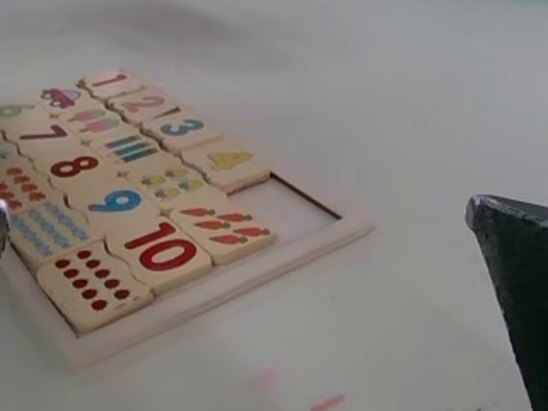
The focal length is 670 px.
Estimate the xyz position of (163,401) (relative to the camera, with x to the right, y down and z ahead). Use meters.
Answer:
(-0.032, 0.056, 0.190)

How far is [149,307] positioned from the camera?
0.714ft

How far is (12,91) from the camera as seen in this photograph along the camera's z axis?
363 mm

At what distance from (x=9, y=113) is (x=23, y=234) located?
0.364 ft

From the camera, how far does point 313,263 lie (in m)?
0.247

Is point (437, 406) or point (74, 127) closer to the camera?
point (437, 406)

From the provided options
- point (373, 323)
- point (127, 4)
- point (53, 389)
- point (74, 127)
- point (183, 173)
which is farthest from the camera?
point (127, 4)

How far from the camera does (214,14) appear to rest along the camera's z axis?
0.480 metres

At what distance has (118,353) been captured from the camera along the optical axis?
0.666 feet

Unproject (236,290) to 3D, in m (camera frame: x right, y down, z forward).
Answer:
(-0.013, 0.029, 0.228)

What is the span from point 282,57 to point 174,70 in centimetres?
6.7

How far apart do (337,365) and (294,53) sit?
0.253m

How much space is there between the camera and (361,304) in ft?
0.752

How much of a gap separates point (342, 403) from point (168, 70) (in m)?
0.252

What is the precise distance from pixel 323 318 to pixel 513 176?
0.125 meters

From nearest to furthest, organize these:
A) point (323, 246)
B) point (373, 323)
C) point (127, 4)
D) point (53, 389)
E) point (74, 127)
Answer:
point (53, 389), point (373, 323), point (323, 246), point (74, 127), point (127, 4)

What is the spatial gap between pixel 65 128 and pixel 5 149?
0.103ft

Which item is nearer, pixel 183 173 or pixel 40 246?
pixel 40 246

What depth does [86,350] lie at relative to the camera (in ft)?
0.661

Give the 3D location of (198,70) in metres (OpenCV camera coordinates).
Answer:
(-0.045, -0.080, 0.391)

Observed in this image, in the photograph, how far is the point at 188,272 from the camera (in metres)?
0.229

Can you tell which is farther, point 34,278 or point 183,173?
point 183,173

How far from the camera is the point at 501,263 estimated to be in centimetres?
10.1
